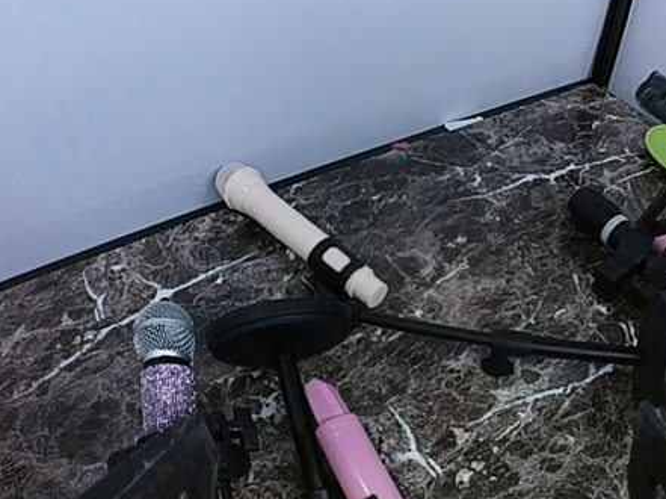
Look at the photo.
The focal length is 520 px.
If the camera were pointing due north, would the black clip located at (x=508, y=345) be east or west of the purple glitter microphone located at (x=162, y=327)?
Options: west | east
-> east
Which direction, right or left, in the image should the purple glitter microphone located at (x=162, y=327) be carried to place it onto the black clip located at (x=508, y=345)?
Options: right | left
-> right
